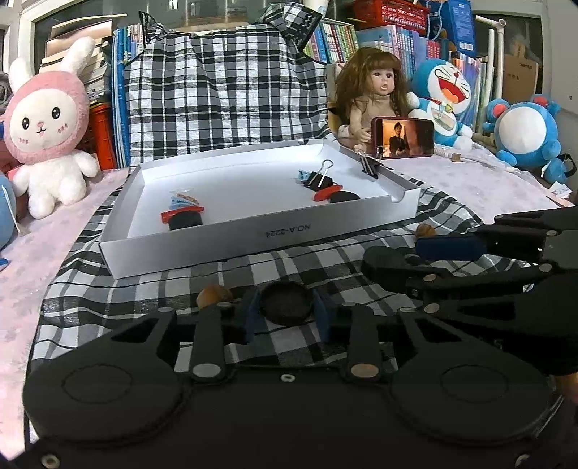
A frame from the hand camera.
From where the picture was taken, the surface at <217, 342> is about 72 millimeters away.
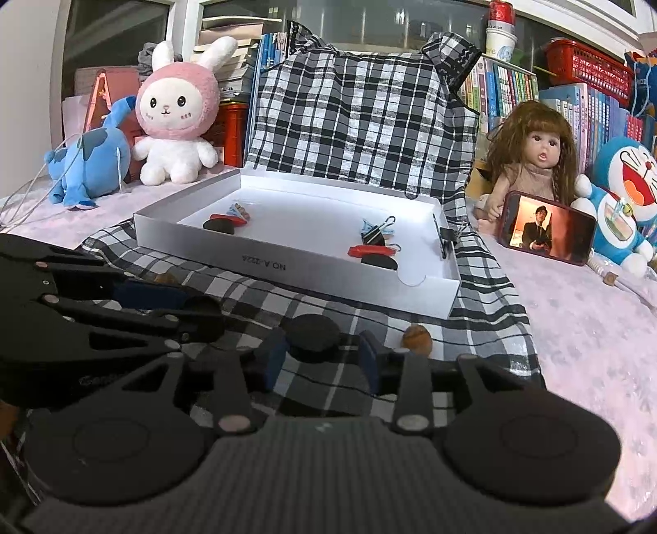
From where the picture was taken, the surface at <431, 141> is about 467 millimeters away.
